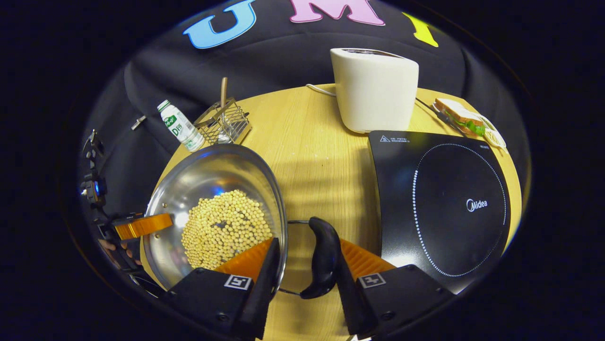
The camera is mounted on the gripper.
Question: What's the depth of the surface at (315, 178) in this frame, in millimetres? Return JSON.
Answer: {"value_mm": 225}

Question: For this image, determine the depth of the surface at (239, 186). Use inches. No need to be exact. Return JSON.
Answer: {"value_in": 8}

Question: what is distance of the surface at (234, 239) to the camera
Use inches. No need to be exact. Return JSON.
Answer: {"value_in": 7}

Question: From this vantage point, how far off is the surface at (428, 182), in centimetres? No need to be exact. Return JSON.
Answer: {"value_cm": 13}

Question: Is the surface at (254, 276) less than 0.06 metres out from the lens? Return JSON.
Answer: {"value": false}

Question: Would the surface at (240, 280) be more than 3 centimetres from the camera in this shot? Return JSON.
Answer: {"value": true}

